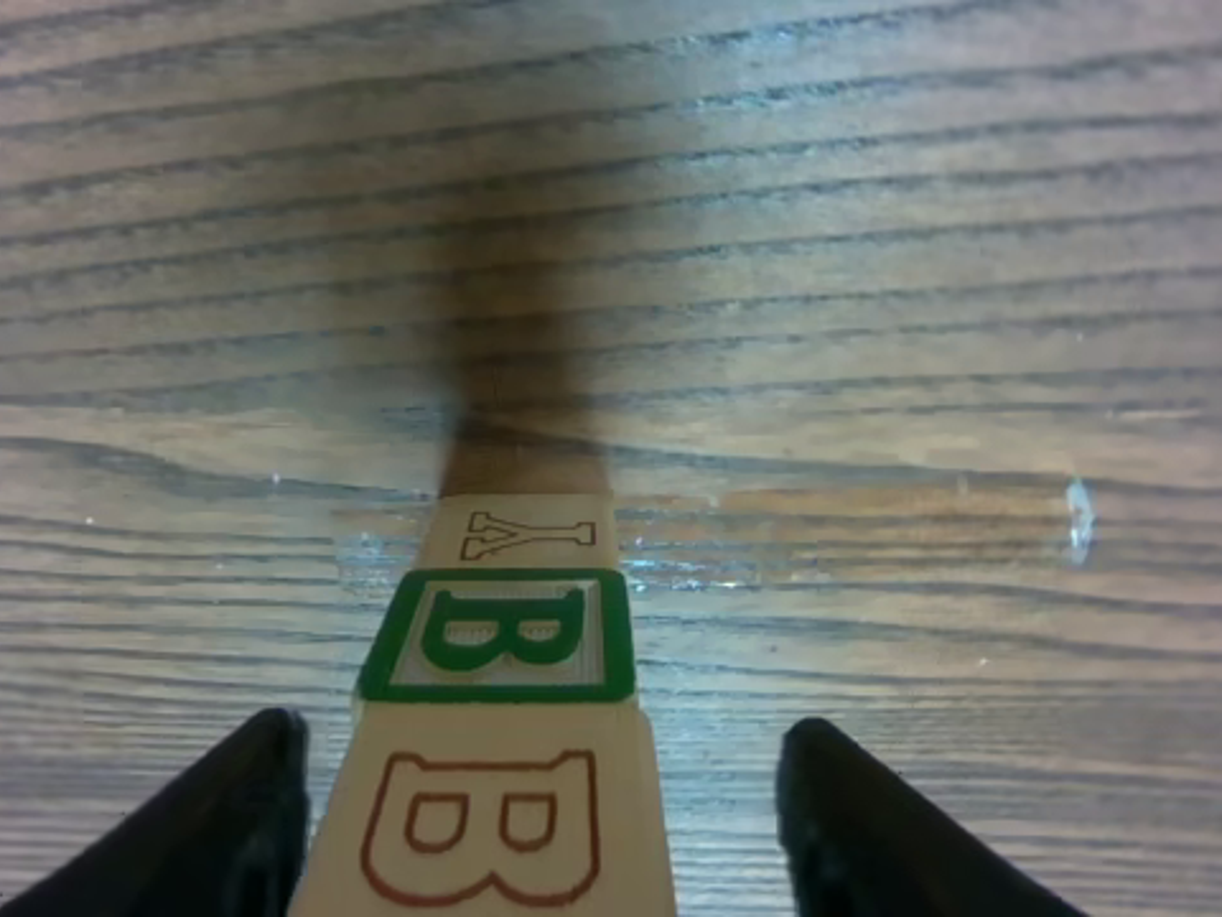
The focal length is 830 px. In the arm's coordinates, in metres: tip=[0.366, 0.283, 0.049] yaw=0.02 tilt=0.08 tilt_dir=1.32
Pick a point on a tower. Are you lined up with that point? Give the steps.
Tower: pixel (497, 701)
Going straight down, the gripper lands at: (559, 552)
Gap right in the picture ≈ -0.007 m
Gap up in the picture ≈ 0.012 m (as if seen from straight overhead; perspective puts the point's pixel below the landing spot)
Picture right, in the arm's axes = (cos(yaw), sin(yaw)) = (cos(0.02), sin(0.02)) = (1.000, 0.020)
Picture up, in the arm's axes = (-sin(yaw), cos(yaw)) = (-0.020, 1.000)
Move = gap right × picture right + gap up × picture up = -0.007 × (1.000, 0.020) + 0.012 × (-0.020, 1.000) = (-0.007, 0.012) m
New position = tip + move = (0.366, 0.283) + (-0.007, 0.012) = (0.359, 0.295) m
Distance to move = √((-0.007)² + 0.012²) = 0.014 m
Lined up (within 0.02 m)? 0.014 < 0.02, so yes
